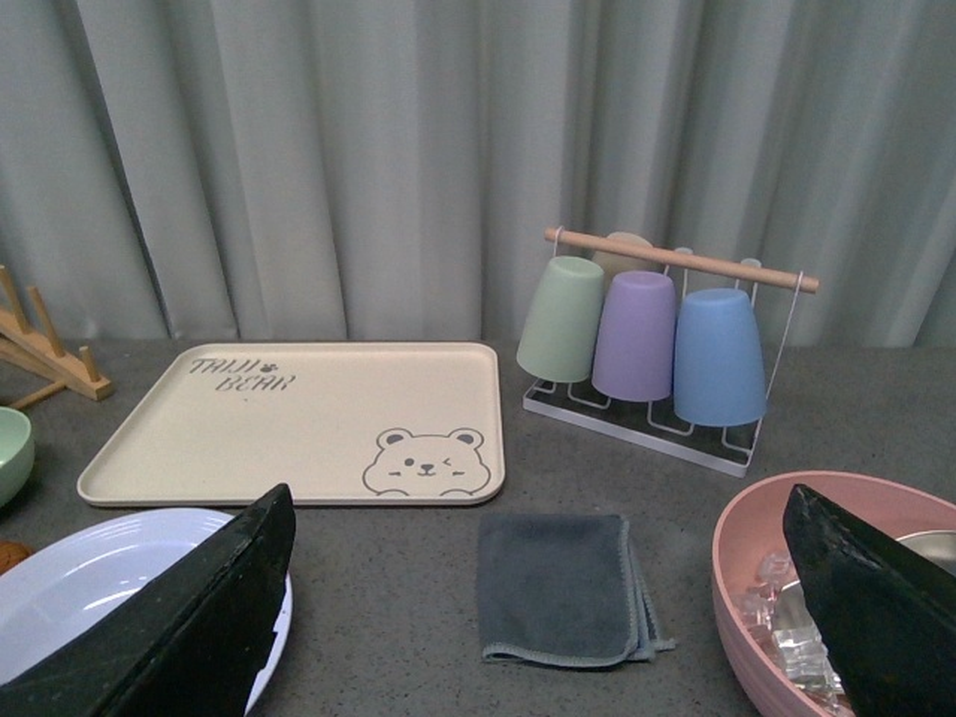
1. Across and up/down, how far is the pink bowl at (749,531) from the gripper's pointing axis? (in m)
right 0.174 meters, down 0.229 meters
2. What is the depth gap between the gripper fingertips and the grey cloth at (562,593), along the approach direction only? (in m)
0.212 meters
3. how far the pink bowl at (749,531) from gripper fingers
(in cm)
36.0 centimeters
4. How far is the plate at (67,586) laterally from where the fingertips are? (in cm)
left 29.5 centimeters
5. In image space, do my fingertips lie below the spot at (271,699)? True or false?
false
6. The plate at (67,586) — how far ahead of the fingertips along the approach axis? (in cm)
20.1 centimeters
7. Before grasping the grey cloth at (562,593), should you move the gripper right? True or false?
true
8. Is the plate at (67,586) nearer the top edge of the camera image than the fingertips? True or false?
false
